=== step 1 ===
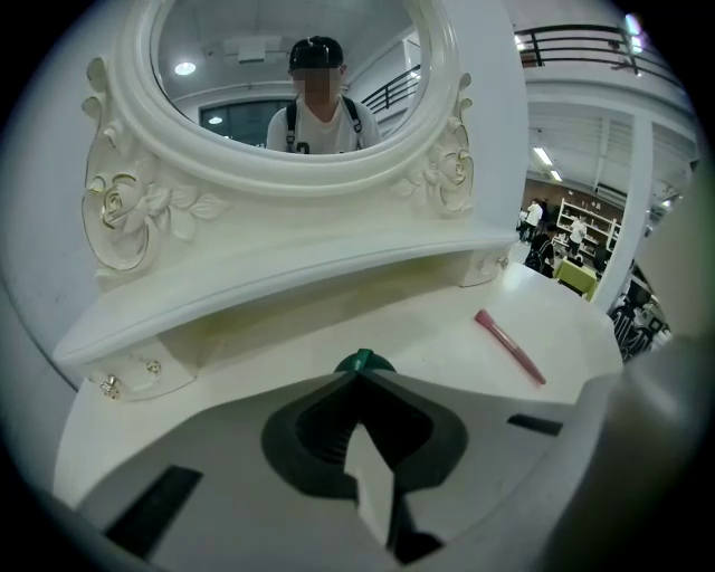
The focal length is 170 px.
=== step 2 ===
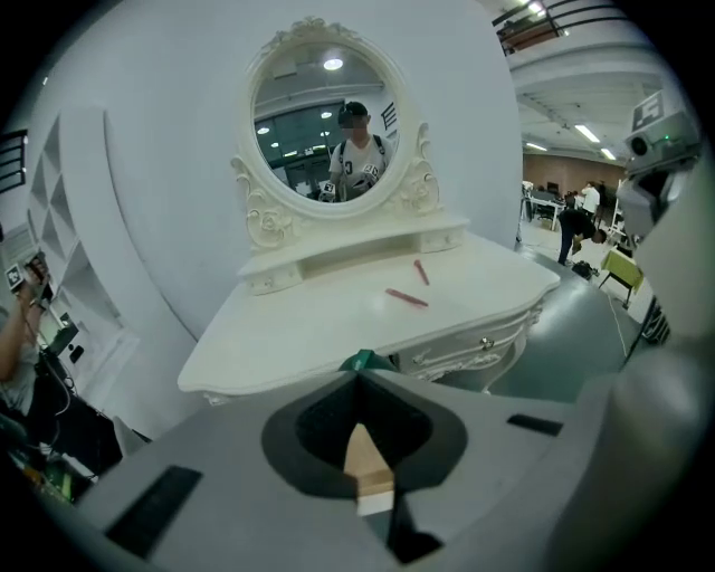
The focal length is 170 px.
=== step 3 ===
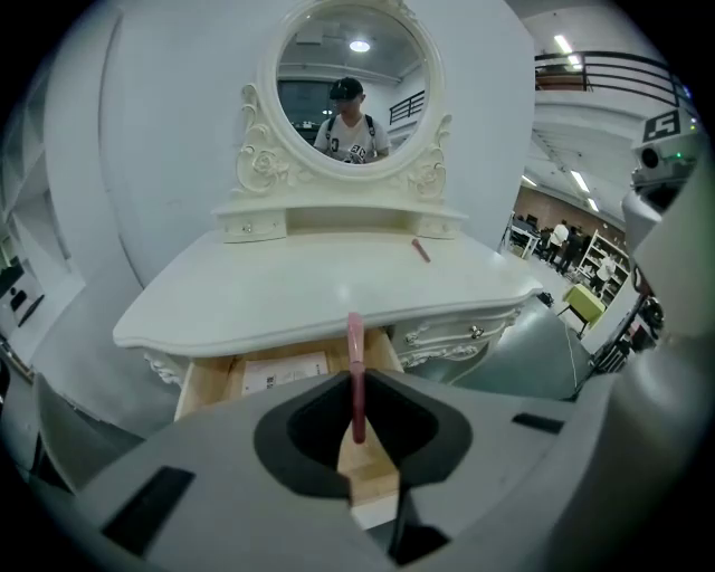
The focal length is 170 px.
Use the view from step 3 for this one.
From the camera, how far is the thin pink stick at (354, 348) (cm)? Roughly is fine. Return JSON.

{"result_cm": 14}

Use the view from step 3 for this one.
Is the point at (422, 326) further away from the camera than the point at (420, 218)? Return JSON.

{"result": false}

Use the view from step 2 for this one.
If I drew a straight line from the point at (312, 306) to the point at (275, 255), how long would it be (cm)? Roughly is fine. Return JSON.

{"result_cm": 24}

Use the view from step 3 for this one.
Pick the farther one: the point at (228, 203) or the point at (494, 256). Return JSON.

{"result": "point at (494, 256)"}

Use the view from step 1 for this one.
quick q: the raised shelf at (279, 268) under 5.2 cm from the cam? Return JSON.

{"result": false}

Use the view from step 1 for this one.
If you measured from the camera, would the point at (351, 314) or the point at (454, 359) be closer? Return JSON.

{"result": "point at (454, 359)"}

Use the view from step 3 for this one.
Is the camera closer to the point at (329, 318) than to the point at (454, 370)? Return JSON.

{"result": true}

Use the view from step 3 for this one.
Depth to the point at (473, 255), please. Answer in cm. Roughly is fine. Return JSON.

{"result_cm": 43}

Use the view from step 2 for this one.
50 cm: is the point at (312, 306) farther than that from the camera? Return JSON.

{"result": false}

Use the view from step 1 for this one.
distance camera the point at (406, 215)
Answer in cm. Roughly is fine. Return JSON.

{"result_cm": 27}

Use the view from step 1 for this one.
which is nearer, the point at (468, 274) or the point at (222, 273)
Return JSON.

{"result": "point at (222, 273)"}

